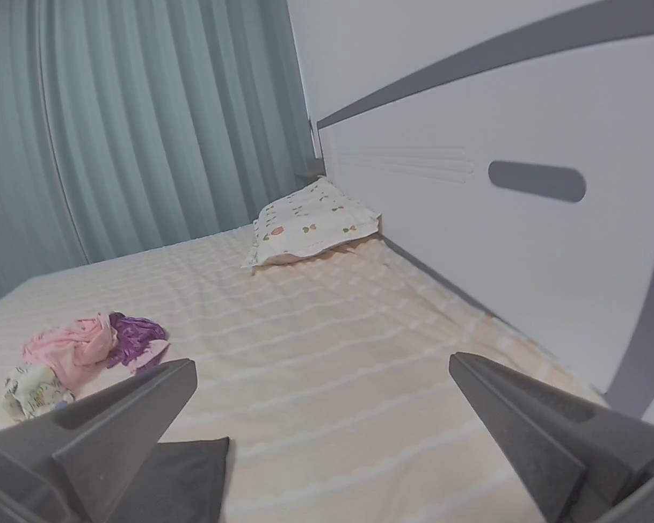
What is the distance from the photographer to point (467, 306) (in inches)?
19.91

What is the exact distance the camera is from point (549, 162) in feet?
0.871

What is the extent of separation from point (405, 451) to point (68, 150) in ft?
7.180

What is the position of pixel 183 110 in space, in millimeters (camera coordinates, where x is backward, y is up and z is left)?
(-1390, 886, 867)

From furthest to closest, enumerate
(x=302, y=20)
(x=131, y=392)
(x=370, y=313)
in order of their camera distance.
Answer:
(x=302, y=20) → (x=370, y=313) → (x=131, y=392)

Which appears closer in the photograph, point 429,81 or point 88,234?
point 429,81

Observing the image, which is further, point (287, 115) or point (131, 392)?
point (287, 115)

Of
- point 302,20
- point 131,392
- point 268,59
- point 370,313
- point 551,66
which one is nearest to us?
point 131,392

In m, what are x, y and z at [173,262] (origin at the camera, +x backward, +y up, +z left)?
(-1.079, -0.019, 0.647)

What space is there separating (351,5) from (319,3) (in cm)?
36.5

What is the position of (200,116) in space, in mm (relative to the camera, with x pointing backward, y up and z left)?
(-1435, 857, 766)

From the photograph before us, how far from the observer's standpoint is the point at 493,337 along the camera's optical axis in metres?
0.415

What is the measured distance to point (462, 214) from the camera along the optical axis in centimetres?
46.8

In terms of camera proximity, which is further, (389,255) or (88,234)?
(88,234)

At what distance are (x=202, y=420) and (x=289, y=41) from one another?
189.8 cm

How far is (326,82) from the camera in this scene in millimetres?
1047

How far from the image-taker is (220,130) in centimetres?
150.0

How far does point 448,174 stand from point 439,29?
25.9 cm

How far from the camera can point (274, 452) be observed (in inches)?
13.00

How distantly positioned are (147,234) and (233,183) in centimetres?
66.7

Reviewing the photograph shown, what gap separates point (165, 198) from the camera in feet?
5.101

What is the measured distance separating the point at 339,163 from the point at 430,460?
3.541ft

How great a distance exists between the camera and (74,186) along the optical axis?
1.354 metres
